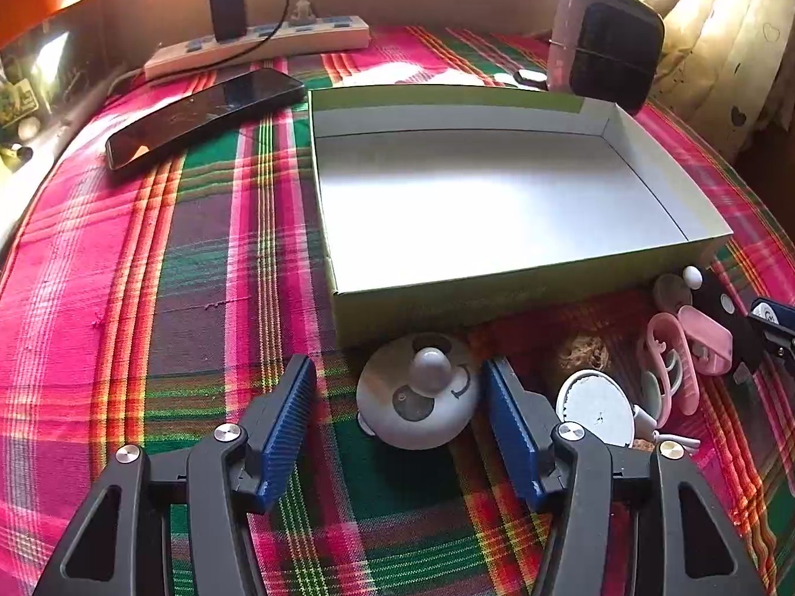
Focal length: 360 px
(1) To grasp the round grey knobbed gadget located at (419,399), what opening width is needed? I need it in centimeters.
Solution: Best guess: 4.0 cm.
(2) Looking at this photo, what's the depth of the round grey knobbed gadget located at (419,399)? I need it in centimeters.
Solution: It's roughly 10.6 cm from the lens.
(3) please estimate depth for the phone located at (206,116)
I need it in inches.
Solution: About 8.4 in from the camera.
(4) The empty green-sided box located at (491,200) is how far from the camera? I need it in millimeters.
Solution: The empty green-sided box located at (491,200) sits about 190 mm away.
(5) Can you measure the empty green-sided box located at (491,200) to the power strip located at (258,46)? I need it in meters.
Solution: approx 0.298 m
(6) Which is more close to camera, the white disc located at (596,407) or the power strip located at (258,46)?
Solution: The white disc, I think.
